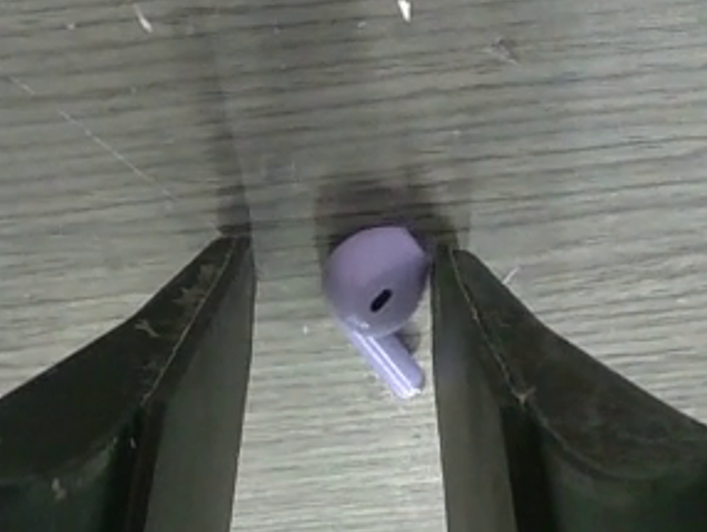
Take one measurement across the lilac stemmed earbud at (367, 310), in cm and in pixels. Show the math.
True size ≈ 1.3 cm
Edge pixels: (331, 310), (413, 312)
Size in the image = sqrt((413 - 331)^2 + (312 - 310)^2) = 82 px
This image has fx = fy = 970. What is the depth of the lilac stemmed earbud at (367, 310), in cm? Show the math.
Depth = focal length * true size / size in the image = 970 * 1.3 / 82 = 15.4 cm
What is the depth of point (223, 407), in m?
0.114
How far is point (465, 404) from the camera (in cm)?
10.4
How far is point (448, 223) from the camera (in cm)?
14.8
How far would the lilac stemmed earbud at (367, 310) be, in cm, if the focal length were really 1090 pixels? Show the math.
Depth = focal length * true size / size in the image = 1090 * 1.3 / 82 = 17.3 cm
